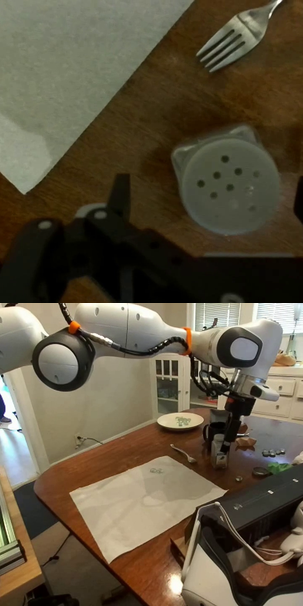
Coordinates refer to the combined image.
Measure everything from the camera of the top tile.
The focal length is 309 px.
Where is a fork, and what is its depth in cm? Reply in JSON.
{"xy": [245, 31], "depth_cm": 20.9}
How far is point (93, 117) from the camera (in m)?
0.230
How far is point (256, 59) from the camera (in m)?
0.214
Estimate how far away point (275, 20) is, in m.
0.210
